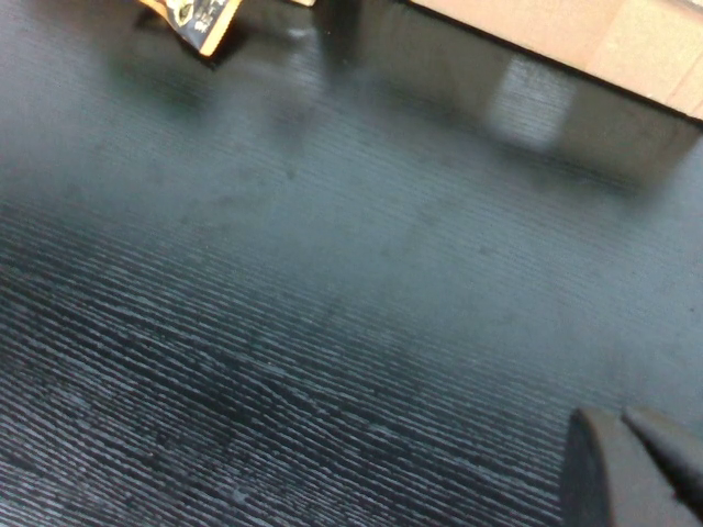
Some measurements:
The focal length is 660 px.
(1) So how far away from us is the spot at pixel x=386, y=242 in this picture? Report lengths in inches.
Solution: Somewhere near 17.4 inches.
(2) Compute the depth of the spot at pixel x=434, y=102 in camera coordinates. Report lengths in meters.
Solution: The depth is 0.480 meters.
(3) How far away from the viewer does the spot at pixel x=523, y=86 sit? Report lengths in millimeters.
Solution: It's about 488 millimeters away.
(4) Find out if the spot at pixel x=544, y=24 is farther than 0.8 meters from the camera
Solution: No
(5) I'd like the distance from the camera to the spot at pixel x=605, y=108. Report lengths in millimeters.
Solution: It's roughly 485 millimeters from the lens.
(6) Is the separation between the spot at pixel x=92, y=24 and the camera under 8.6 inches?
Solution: No
